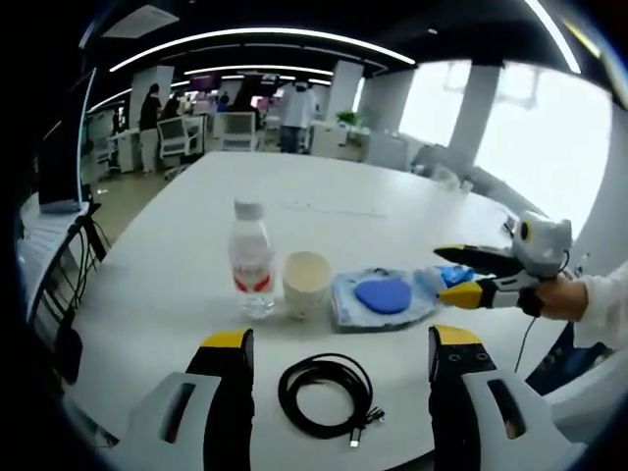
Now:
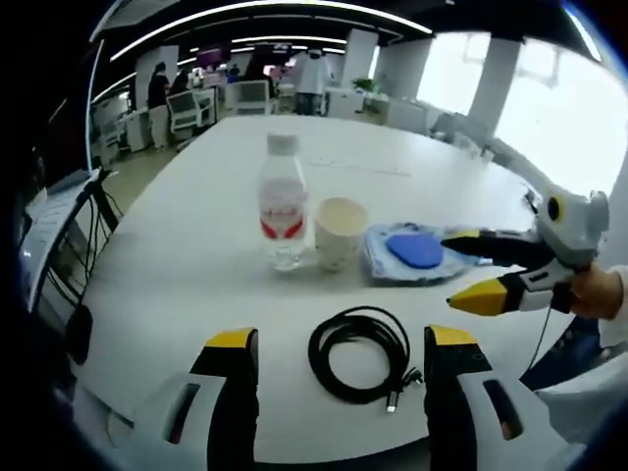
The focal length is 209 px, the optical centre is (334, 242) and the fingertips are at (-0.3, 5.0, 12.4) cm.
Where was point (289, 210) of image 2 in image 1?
[256, 269]
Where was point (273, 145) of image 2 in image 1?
[240, 211]
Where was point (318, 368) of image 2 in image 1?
[287, 406]
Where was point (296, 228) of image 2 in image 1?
[264, 283]
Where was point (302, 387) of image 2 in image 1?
[273, 421]
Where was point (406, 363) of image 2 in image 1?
[369, 403]
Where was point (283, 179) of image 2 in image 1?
[249, 240]
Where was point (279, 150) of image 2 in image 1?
[245, 215]
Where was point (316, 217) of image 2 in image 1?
[283, 272]
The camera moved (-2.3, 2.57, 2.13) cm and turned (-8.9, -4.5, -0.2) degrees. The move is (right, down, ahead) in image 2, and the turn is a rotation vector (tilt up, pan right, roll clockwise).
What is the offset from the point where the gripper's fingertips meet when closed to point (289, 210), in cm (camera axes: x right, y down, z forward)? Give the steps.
Same point in image 1: (256, 269)
Lens distortion: too large to triangulate
Depth by eye ≈ 20.2 cm
Right of the camera = (x - centre x) × depth / focal length = (289 - 334) × 20.2 / 209 = -4.3 cm
Down from the camera = (y - centre y) × depth / focal length = (210 - 242) × 20.2 / 209 = -3.1 cm
Offset = (right, down, depth) - fingertips = (-4.3, -3.1, 20.2) - (-0.3, 5.0, 12.4) = (-4.0, -8.1, 7.8) cm
Would closing now pinch that exact spot? no
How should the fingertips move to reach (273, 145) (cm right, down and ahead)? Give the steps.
Same point in image 1: (240, 211)
Lens distortion: too large to triangulate
Depth by eye ≈ 16.3 cm
Right of the camera ≈ -5.3 cm
Down from the camera ≈ -8.5 cm
Offset = (right, down, depth) - fingertips = (-5.3, -8.5, 16.3) - (-0.3, 5.0, 12.4) = (-5.0, -13.5, 3.9) cm
Would closing now pinch that exact spot? no
